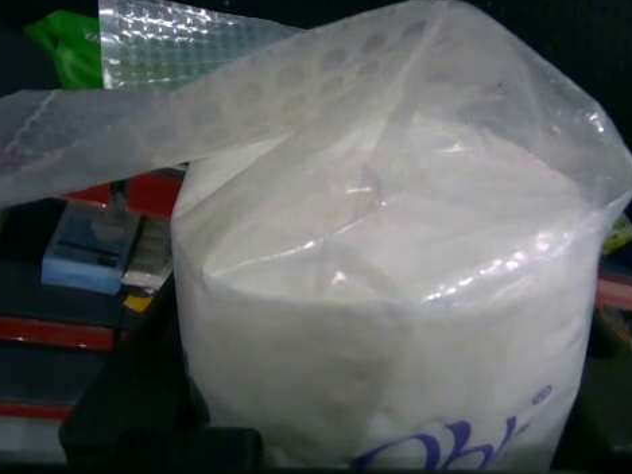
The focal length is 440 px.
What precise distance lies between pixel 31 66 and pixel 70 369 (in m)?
0.78

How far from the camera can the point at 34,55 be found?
1.311 feet

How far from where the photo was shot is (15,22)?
1.363 ft

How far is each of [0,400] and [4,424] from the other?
0.218ft

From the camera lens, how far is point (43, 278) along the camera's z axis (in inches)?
26.71

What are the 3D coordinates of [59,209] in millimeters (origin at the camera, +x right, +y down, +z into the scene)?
(-437, -47, 744)

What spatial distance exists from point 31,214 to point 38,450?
0.54 m

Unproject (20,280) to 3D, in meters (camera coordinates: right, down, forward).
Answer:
(-0.458, 0.068, 0.675)

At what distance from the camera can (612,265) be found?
0.54 metres

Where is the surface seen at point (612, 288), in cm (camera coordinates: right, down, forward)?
(36.5, 6.4, 52.2)

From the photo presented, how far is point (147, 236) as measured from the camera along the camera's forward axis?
745 mm

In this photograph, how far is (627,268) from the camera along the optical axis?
54.3cm

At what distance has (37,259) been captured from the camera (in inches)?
27.51

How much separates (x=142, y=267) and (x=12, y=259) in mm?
197

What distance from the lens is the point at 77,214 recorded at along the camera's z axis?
2.349ft

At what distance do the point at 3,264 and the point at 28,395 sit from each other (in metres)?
0.39

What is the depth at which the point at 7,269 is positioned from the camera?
0.68 m
